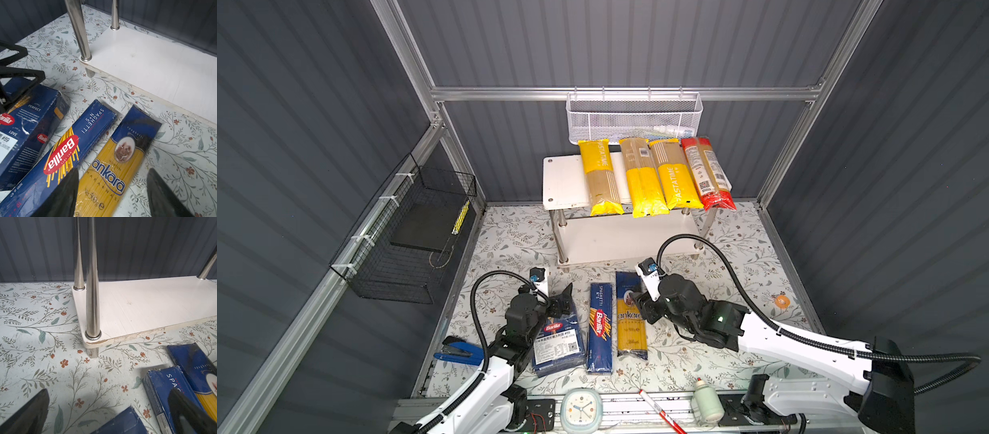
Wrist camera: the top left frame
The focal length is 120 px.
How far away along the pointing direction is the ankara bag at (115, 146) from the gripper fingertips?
136 mm

